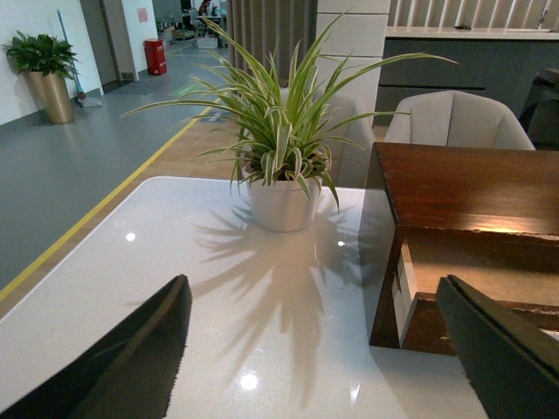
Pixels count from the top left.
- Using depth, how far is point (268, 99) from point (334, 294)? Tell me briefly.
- As the crow flies, point (268, 99) to point (334, 294) is 364mm.
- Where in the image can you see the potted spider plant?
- (281, 148)
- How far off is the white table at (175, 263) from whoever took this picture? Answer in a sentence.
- As far as I can tell, the white table at (175, 263) is 650mm from the camera.
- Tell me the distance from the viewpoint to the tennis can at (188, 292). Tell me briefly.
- I don't see any tennis can in this image.
